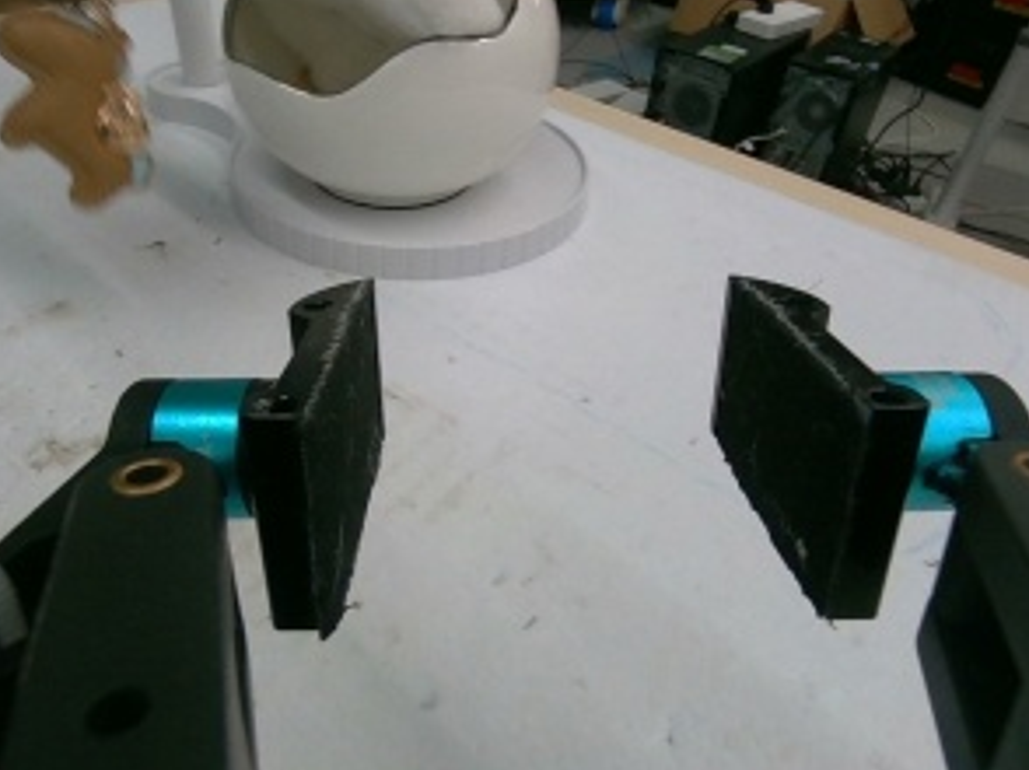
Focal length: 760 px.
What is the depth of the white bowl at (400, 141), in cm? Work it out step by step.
Real span ≈ 11.9 cm
Edges: (261, 143), (555, 64)
Span in pixels = √((555 − 261)² + (143 − 64)²) = 304 px
Distance from the camera = focal length × real span ÷ span in pixels = 760 × 11.9 ÷ 304 = 29.8 cm
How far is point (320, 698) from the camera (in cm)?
17.6
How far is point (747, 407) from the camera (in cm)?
11.4
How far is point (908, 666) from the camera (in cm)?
19.1
